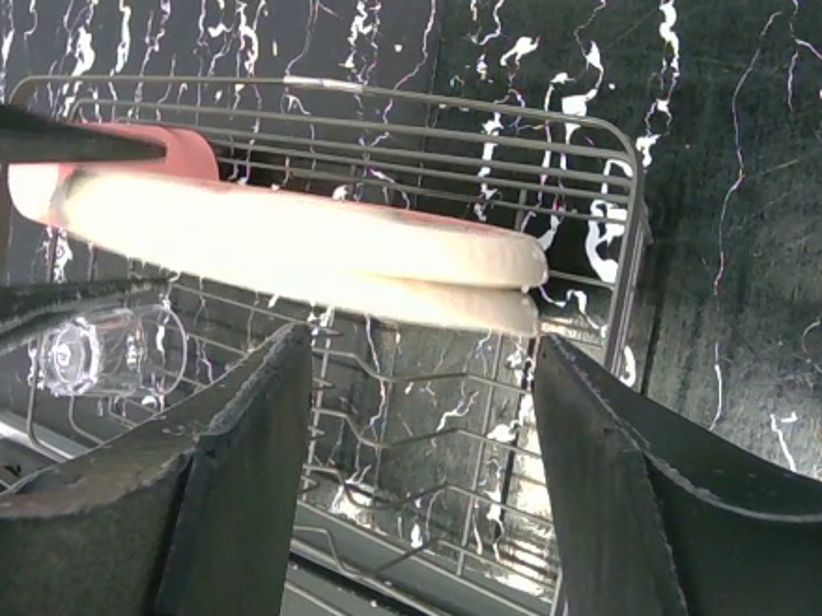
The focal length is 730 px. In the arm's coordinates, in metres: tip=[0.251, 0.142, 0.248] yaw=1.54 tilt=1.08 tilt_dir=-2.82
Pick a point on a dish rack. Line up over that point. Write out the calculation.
Dish rack: at (423, 504)
Spot straight below the gripper: (688, 328)
Error right in the image ≈ -0.151 m
Error up in the image ≈ -0.102 m
Image right, in the arm's axes = (cos(yaw), sin(yaw)) = (cos(1.54), sin(1.54)) = (0.031, 1.000)
Image up, in the arm's axes = (-sin(yaw), cos(yaw)) = (-1.000, 0.031)
Move = error right × image right + error up × image up = -0.151 × (0.031, 1.000) + (-0.102) × (-1.000, 0.031) = (0.097, -0.154) m
Goal = tip + move = (0.251, 0.142) + (0.097, -0.154) = (0.348, -0.012) m
Distance to move = √(0.097² + (-0.154)²) = 0.182 m
Lined up already (within 0.02 m)? 0.182 ≥ 0.02, so no
